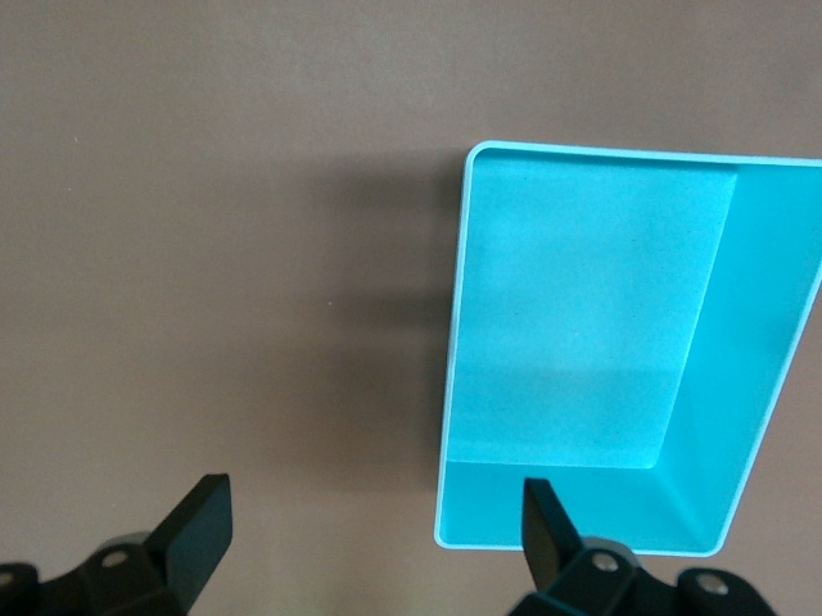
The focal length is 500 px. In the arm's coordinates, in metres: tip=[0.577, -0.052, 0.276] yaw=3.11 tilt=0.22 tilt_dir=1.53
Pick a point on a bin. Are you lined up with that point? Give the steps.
Bin: at (757, 384)
Going straight down, the gripper lands at: (398, 271)
Error right in the image ≈ 0.269 m
Error up in the image ≈ -0.067 m
Image right, in the arm's axes = (cos(yaw), sin(yaw)) = (cos(3.11), sin(3.11)) = (-1.000, 0.032)
Image up, in the arm's axes = (-sin(yaw), cos(yaw)) = (-0.032, -1.000)
Move = error right · image right + error up · image up = 0.269 · (-1.000, 0.032) + (-0.067) · (-0.032, -1.000) = (-0.267, 0.076) m
Target = tip + move = (0.577, -0.052) + (-0.267, 0.076) = (0.310, 0.024) m
Length of the move = √((-0.267)² + 0.076²) = 0.278 m
Lined up (within 0.02 m)? 0.278 ≥ 0.02, so no
